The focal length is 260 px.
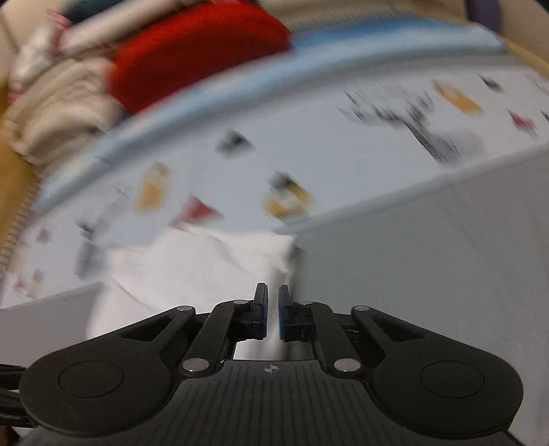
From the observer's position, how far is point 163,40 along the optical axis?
52.5 cm

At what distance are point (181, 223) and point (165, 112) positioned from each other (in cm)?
46.2

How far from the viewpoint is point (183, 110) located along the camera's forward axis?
609 millimetres

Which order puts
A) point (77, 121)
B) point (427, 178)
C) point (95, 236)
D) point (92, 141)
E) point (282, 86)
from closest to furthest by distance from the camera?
1. point (427, 178)
2. point (95, 236)
3. point (282, 86)
4. point (77, 121)
5. point (92, 141)

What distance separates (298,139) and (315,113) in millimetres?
84

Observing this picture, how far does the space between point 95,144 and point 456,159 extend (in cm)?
100.2

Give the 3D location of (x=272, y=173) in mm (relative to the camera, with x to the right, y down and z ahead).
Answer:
(2, -84, 372)

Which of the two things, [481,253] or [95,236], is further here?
[95,236]

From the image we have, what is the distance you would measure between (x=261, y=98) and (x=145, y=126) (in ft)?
1.168

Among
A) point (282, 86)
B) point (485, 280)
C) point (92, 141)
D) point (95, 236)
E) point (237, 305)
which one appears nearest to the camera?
point (237, 305)

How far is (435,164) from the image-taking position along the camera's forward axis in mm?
290

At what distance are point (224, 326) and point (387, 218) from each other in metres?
0.243

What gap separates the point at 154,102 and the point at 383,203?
2.480 feet

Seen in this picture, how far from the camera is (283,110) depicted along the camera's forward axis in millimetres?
476

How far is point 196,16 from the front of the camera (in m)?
0.540

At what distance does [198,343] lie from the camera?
0.067 meters

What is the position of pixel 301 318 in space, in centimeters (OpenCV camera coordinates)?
(1.2, 3.4, 9.5)

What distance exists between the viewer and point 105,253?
392 millimetres

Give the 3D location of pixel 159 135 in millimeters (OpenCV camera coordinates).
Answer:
(-296, -251, 596)

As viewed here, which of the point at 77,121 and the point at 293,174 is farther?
the point at 77,121

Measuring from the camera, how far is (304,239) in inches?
11.33

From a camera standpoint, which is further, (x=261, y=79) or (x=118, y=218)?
(x=261, y=79)

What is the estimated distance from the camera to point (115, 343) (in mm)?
59
